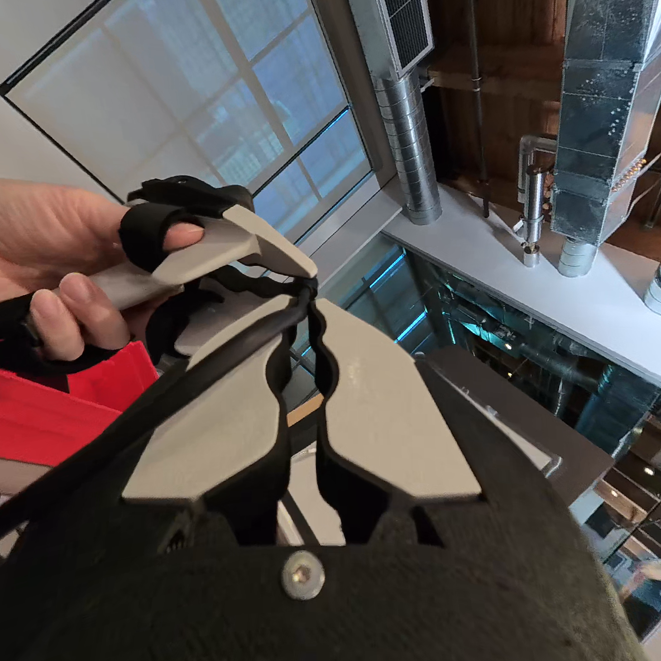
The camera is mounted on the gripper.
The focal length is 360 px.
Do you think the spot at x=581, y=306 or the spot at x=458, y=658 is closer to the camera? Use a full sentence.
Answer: Of the spot at x=581, y=306 and the spot at x=458, y=658, the camera is closer to the spot at x=458, y=658.
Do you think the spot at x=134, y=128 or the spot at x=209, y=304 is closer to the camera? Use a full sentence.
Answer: Of the spot at x=134, y=128 and the spot at x=209, y=304, the camera is closer to the spot at x=209, y=304.
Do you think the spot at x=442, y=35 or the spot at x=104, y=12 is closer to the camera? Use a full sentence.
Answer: Of the spot at x=442, y=35 and the spot at x=104, y=12, the camera is closer to the spot at x=104, y=12.
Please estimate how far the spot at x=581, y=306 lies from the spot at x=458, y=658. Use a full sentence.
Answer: The Euclidean distance from the spot at x=581, y=306 to the spot at x=458, y=658 measures 3.23 m.
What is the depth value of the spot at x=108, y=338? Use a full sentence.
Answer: Measured from the camera, the spot at x=108, y=338 is 0.18 m away.
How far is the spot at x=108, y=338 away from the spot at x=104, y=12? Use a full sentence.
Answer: The direct distance between the spot at x=108, y=338 and the spot at x=104, y=12 works out to 2.88 m.
